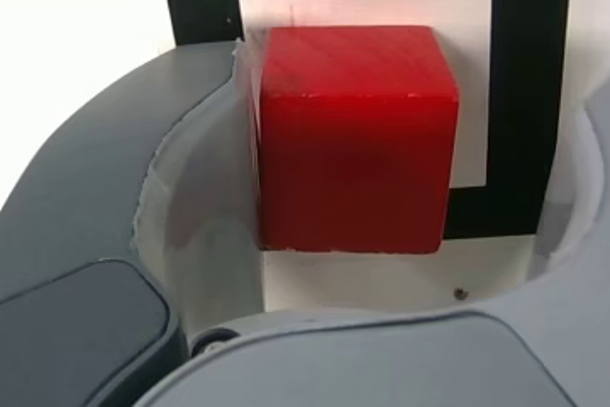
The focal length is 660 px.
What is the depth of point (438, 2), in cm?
16.2
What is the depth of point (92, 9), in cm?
17.1
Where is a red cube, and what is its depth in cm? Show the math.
Pixel: (360, 100)
Edges: (260, 139), (453, 139)
Apparent size = 453 - 260 = 193 px
Physical size ≈ 3.8 cm
Distance from the camera = focal length * physical size / apparent size = 660 * 3.8 / 193 = 13.0 cm
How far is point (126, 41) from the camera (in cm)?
17.4
